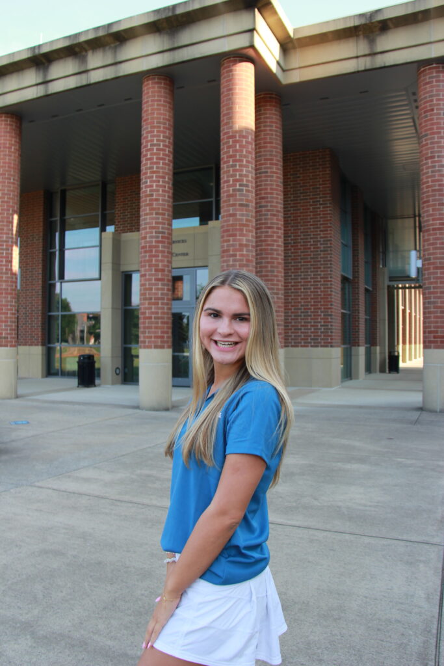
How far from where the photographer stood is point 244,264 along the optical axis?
36.3 ft

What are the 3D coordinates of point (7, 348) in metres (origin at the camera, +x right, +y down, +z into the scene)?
(-5.32, 0.38, 13.55)

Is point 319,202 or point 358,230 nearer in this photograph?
point 319,202

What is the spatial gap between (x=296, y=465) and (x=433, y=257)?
6512mm

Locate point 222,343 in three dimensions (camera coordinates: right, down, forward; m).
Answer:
(0.00, 0.03, 1.71)

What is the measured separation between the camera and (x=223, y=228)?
11.1m

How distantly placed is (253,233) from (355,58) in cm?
433

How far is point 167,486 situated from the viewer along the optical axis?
5.45 m

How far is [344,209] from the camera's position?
18.5 meters

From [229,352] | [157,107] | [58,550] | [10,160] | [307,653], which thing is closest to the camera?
[229,352]

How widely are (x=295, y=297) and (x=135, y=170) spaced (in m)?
6.87

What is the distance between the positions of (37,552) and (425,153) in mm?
10529

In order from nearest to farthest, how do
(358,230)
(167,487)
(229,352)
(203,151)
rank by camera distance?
(229,352) < (167,487) < (203,151) < (358,230)

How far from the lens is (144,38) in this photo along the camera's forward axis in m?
11.5

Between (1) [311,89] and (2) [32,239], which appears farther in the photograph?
(2) [32,239]

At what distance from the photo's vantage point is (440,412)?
1081 centimetres

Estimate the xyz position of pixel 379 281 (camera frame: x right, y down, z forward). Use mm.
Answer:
(6982, -2284, 24141)

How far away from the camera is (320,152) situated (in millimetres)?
16141

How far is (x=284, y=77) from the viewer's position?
12.1m

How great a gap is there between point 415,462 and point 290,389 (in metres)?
9.27

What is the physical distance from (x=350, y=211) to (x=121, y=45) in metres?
10.0

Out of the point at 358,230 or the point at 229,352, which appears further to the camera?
the point at 358,230

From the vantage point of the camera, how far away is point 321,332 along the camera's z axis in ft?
51.9
